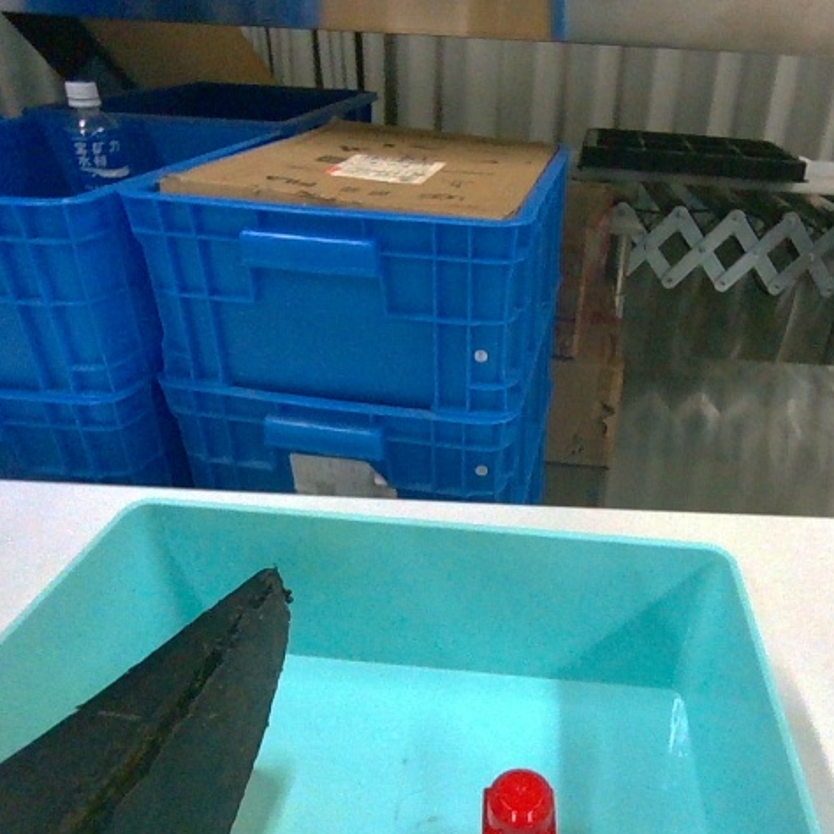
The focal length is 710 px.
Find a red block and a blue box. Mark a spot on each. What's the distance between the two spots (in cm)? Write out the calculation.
Red block: at (519, 815), depth ≈ 25.4 cm
Blue box: at (470, 590), depth ≈ 36.9 cm
Offset across the image ≈ 6.3 cm
Depth offset = 36.9 - 25.4 = 11.5 cm
Distance = sqrt(offset across the image^2 + depth offset^2) = sqrt(6.3^2 + 11.5^2) = 13.1 cm
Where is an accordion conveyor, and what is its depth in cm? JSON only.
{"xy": [785, 238], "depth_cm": 137.7}
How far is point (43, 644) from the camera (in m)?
0.300
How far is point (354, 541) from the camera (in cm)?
36.1
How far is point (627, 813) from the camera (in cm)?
33.0
